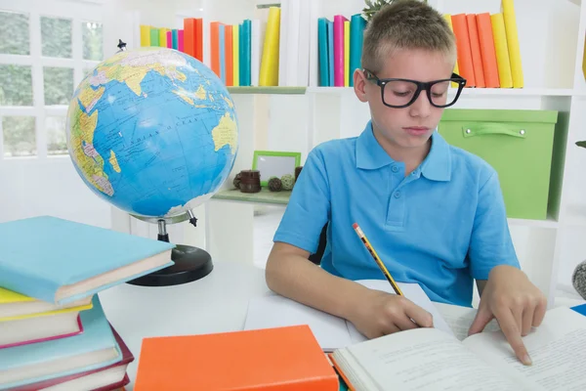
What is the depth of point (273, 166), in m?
2.285
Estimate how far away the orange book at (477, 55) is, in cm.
175.1
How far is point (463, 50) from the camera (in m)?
1.749
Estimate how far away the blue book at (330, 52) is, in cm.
191.1
